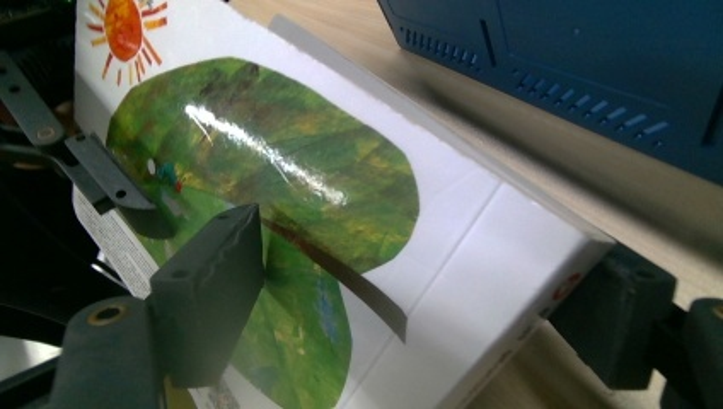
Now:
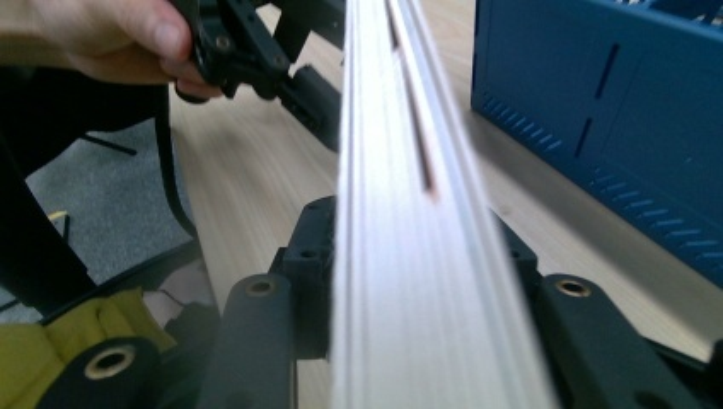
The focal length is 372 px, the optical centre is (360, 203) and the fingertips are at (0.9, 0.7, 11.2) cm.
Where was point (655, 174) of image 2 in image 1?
[561, 59]
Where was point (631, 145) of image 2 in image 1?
[527, 35]
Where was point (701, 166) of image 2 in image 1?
[590, 35]
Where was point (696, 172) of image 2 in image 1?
[591, 44]
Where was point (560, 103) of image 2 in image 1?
[454, 13]
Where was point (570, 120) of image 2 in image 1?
[469, 28]
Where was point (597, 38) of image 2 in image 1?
out of view
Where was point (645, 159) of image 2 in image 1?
[545, 45]
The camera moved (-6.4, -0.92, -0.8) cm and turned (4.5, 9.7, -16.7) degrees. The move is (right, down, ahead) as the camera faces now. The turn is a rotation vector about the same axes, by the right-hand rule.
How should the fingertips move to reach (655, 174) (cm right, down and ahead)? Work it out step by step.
Match in image 1: (561, 59)
Lens distortion: small
Without the rotation = (561, 59) rotated by (-4.5, -9.7, 16.7) degrees = (508, 149)
Shift in x = 508 − 655 = -147 px
Pixels from centre = 508 − 360 = 148 px
Depth = (focal length × move right − pixels from centre × move ahead) ÷ shift = (372 × (-6.4) − 148 × (-0.8)) ÷ (-147) = (-2380.8 − (-118.4)) ÷ (-147) = -2262.4 ÷ (-147) = 15.4 cm
Right of the camera = (x − centre x) × depth ÷ focal length = (655 − 360) × 15.4 ÷ 372 = 12.2 cm
Down from the camera = (y − centre y) × depth ÷ focal length = (174 − 203) × 15.4 ÷ 372 = -1.2 cm
Offset = (right, down, depth) − fingertips = (12.2, -1.2, 15.4) − (0.9, 0.7, 11.2) = (11.3, -1.9, 4.2) cm
Between the fingers? no
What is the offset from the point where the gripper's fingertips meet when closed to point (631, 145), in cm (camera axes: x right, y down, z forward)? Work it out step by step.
Match in image 1: (527, 35)
Lens distortion: small
Without the rotation = (527, 35) rotated by (-4.5, -9.7, 16.7) degrees = (486, 119)
Shift in x = 486 − 631 = -145 px
Pixels from centre = 486 − 360 = 126 px
Depth = (focal length × move right − pixels from centre × move ahead) ÷ shift = (372 × (-6.4) − 126 × (-0.8)) ÷ (-145) = (-2380.8 − (-100.8)) ÷ (-145) = -2280 ÷ (-145) = 15.7 cm
Right of the camera ≈ 11.6 cm
Down from the camera ≈ -2.5 cm
Offset = (right, down, depth) − fingertips = (11.6, -2.5, 15.7) − (0.9, 0.7, 11.2) = (10.7, -3.2, 4.5) cm
Between the fingers? no
